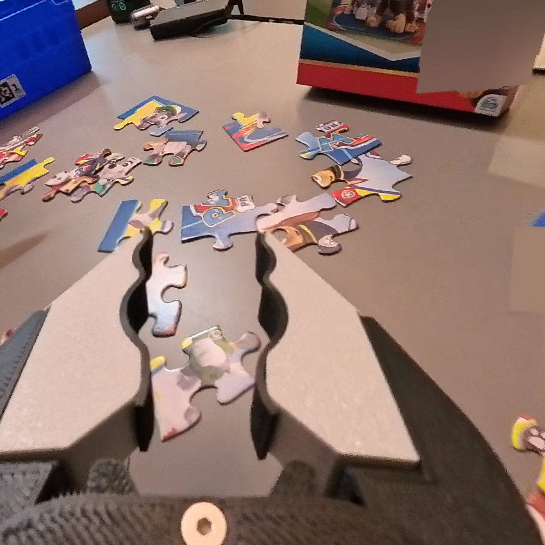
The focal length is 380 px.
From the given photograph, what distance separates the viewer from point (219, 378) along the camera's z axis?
20.4 cm

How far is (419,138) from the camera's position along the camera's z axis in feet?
1.086

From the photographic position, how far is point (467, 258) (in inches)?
9.73

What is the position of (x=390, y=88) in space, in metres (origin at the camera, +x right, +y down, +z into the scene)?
(0.098, -0.161, 0.349)

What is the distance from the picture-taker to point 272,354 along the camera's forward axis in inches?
3.26

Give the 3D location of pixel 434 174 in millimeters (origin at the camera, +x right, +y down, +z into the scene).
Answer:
(114, -72, 301)

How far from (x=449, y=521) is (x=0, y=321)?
0.930ft

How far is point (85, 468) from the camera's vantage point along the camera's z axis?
2.36 inches

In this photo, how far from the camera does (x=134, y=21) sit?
627 millimetres

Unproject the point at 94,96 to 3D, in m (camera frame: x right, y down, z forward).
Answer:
(-0.244, -0.240, 0.472)

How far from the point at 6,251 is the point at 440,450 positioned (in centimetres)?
34.0

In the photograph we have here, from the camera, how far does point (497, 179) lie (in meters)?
0.289

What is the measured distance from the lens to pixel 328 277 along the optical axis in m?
0.245

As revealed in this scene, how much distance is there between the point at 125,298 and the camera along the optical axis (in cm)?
9.2

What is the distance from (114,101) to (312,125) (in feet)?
0.885
